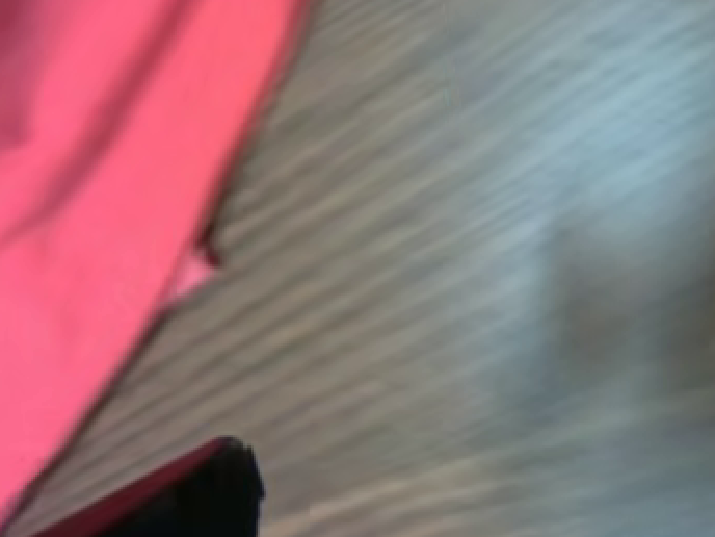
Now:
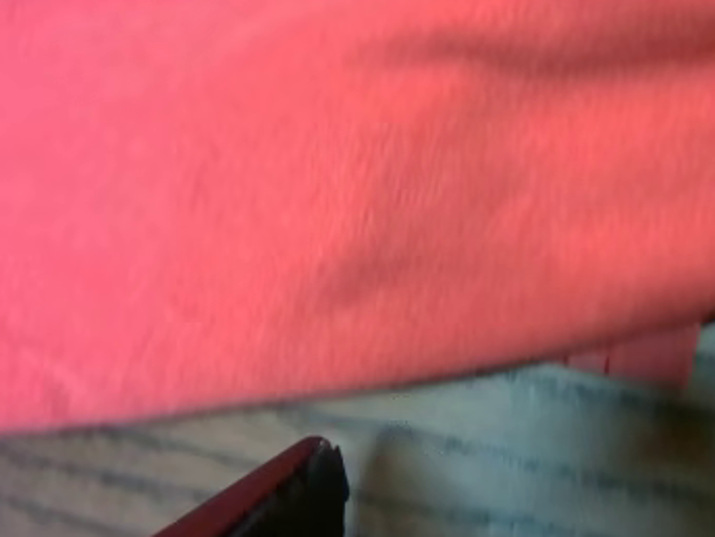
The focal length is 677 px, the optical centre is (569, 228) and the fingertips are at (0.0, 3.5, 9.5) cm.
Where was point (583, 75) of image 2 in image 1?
[63, 203]
